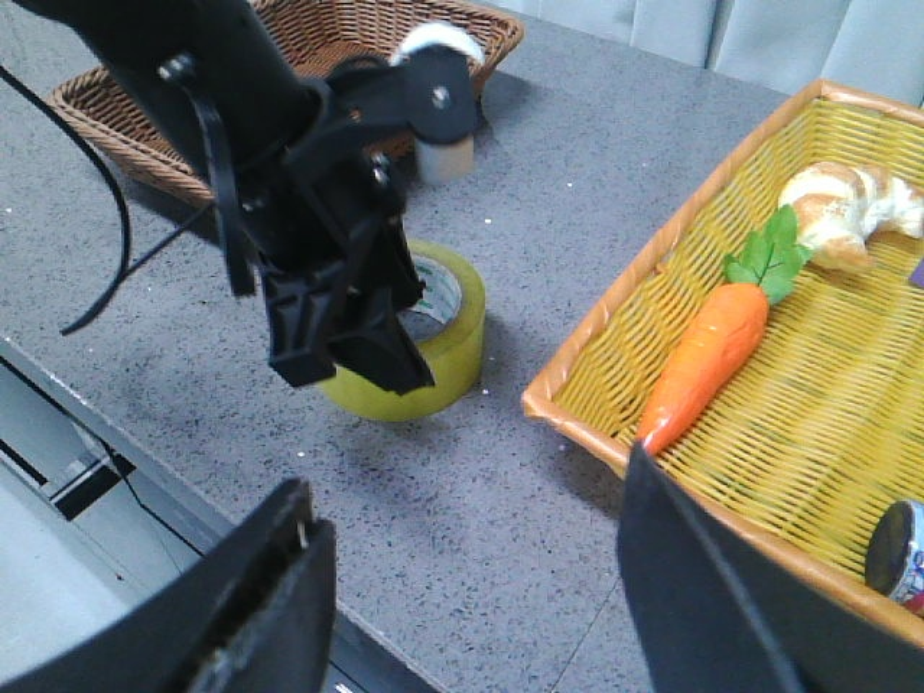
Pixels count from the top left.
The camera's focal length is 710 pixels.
The toy carrot stays put; if you carried the tape there, would you move it right or left across the image?
[A] right [B] left
Answer: A
Does the gripper move toward the yellow basket at pixel 803,451 when it travels right?
[A] No [B] Yes
Answer: B
Which way, up or down in the image, would the tape have to slide to end up at the yellow basket at pixel 803,451?
[A] up [B] down
Answer: B
